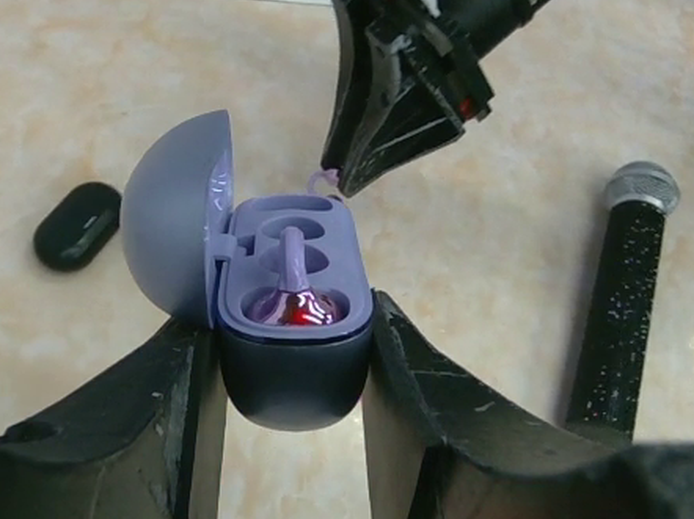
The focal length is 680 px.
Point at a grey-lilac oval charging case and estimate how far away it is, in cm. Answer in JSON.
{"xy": [200, 243], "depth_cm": 10.9}
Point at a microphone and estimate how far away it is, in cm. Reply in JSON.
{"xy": [639, 190], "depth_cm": 50.3}
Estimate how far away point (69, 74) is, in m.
0.504
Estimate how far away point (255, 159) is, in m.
0.497
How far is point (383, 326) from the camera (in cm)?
11.7
